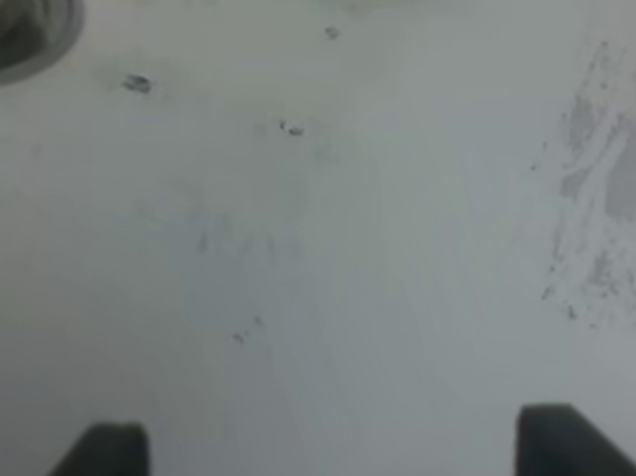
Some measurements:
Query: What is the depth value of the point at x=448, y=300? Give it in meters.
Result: I'd estimate 0.428 m.
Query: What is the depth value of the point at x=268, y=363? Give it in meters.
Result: I'd estimate 0.402 m.
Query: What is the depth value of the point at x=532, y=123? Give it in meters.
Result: I'd estimate 0.490 m.
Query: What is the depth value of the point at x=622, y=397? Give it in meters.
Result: I'd estimate 0.414 m.
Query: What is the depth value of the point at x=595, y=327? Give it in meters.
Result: I'd estimate 0.430 m.
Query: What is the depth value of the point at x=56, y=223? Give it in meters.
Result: I'd estimate 0.425 m.
